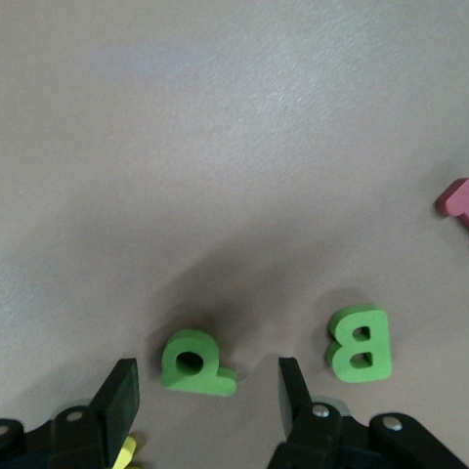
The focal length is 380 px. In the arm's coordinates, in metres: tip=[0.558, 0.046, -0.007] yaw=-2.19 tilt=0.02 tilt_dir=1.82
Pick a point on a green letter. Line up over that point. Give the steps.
Green letter: pixel (194, 362)
Where the gripper would land: (207, 373)
Gap right in the image ≈ -0.006 m
Gap up in the image ≈ 0.005 m
Image right, in the arm's axes = (cos(yaw), sin(yaw)) = (cos(-2.19), sin(-2.19)) = (-0.580, -0.814)
Image up, in the arm's axes = (-sin(yaw), cos(yaw)) = (0.814, -0.580)
Move = gap right × image right + gap up × image up = -0.006 × (-0.580, -0.814) + 0.005 × (0.814, -0.580) = (0.008, 0.002) m
Goal = tip + move = (0.558, 0.046) + (0.008, 0.002) = (0.566, 0.048) m
Length of the move = √(0.008² + 0.002²) = 0.008 m
Lined up before moving (within 0.02 m)? 0.008 < 0.02, so yes
